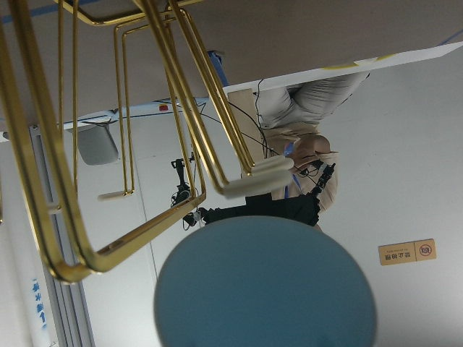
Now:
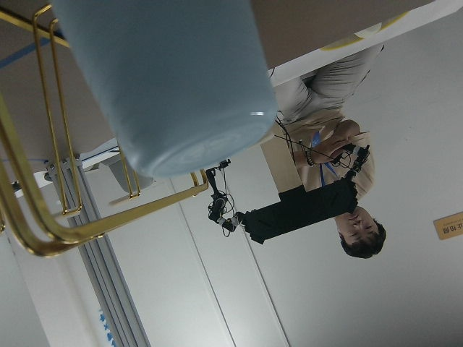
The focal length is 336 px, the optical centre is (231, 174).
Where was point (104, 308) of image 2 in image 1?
[50, 286]
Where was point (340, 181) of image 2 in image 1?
[306, 196]
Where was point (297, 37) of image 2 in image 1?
[306, 54]
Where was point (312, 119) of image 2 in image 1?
[289, 129]
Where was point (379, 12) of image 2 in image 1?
[386, 48]
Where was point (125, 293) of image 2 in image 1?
hidden
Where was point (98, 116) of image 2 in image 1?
[86, 87]
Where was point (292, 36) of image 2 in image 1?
[303, 52]
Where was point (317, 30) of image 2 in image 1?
[327, 51]
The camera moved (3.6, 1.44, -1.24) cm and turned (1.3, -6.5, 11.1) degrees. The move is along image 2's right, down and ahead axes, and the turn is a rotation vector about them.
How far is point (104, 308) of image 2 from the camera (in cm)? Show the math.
Match in image 1: (50, 286)
Lens distortion: small
Without the rotation = (50, 286) rotated by (-1.3, 6.5, -11.1) degrees = (119, 317)
Shift in x = 119 - 104 = 15 px
Pixels from centre = 119 - 231 = -112 px
Depth = (focal length · move right - pixels from centre · move ahead) / shift = (336 · 3.6 - (-112) · (-1.24)) / 15 = (1209.6 - 138.88) / 15 = 1070.72 / 15 = 71.4 cm
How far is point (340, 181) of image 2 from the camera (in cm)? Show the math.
Match in image 1: (306, 196)
Lens distortion: small
Without the rotation = (306, 196) rotated by (-1.3, 6.5, -11.1) degrees = (351, 185)
Shift in x = 351 - 340 = 11 px
Pixels from centre = 351 - 231 = 120 px
Depth = (focal length · move right - pixels from centre · move ahead) / shift = (336 · 3.6 - 120 · (-1.24)) / 11 = (1209.6 - (-148.8)) / 11 = 1358.4 / 11 = 123.5 cm
